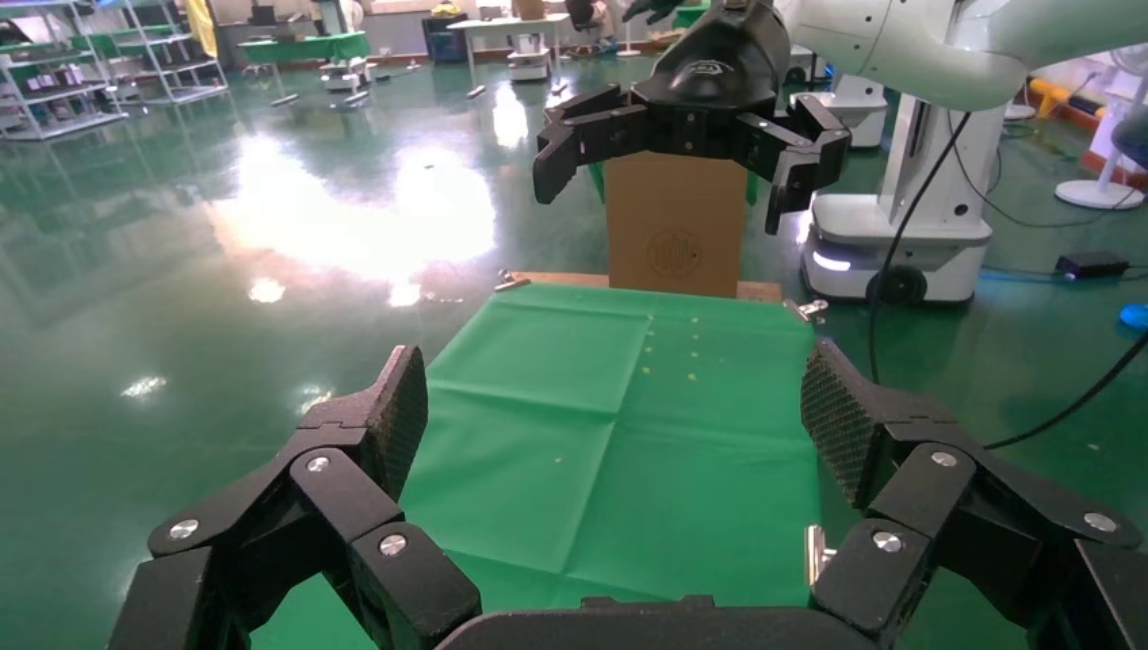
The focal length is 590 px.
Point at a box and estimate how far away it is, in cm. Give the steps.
Pixel: (676, 195)
Opposite edges: (606, 217), (742, 229)
Apparent size = √((742 - 606)² + (229 - 217)²) = 137 px
True size ≈ 32.6 cm
Distance = focal length · true size / apparent size = 590 · 32.6 / 137 = 140.4 cm
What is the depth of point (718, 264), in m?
1.46
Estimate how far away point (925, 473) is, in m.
0.10
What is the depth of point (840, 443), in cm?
13.4
